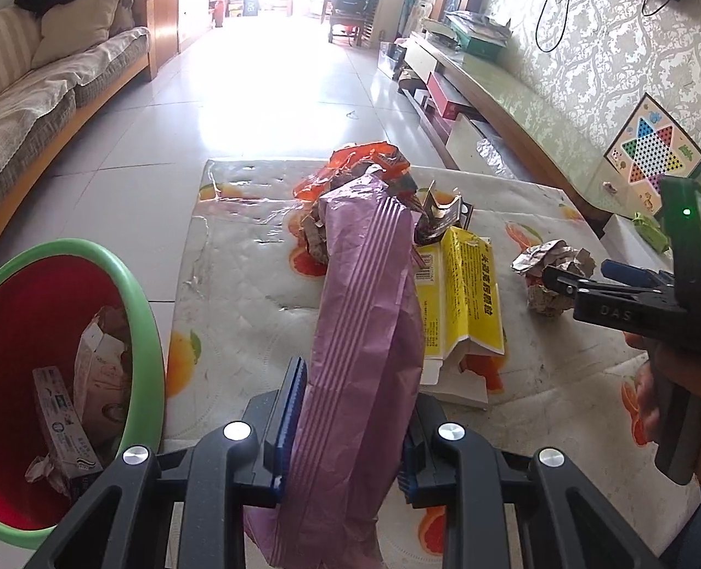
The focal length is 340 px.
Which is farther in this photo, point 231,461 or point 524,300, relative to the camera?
point 524,300

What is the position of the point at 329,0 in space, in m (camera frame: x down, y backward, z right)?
(-2.704, -2.362, -0.182)

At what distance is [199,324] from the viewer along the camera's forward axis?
22.5cm

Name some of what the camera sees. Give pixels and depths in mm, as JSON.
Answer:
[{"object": "pink wrapper", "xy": [366, 300], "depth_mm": 90}, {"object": "table", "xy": [234, 267], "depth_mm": 262}]

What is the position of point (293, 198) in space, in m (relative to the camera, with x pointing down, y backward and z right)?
(-0.085, -0.324, -0.057)

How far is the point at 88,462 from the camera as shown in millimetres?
194

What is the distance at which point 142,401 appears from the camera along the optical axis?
0.16 metres

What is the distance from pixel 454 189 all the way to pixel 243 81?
1.73 meters

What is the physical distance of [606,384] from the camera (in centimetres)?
25.1

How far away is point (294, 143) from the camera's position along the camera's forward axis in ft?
3.96

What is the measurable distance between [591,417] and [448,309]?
0.18m

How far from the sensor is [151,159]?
1.02m

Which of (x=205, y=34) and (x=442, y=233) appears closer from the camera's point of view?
(x=442, y=233)

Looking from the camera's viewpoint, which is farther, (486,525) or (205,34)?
(205,34)

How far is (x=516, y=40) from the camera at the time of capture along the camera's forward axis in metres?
1.16

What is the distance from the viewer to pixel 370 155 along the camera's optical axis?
0.28 meters

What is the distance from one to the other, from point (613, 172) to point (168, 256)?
4.280 feet

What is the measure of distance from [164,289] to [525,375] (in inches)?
30.23
